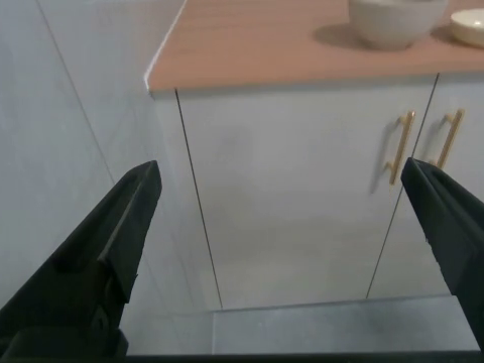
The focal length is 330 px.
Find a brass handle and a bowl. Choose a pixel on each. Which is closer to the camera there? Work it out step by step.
Brass handle: pixel (406, 119), depth ≈ 51.9 cm
Bowl: pixel (391, 23), depth ≈ 45.4 cm
Depths: 45.4 < 51.9
Closer to the camera: bowl
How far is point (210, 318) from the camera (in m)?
0.89
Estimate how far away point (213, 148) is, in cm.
53.8
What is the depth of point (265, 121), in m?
0.51
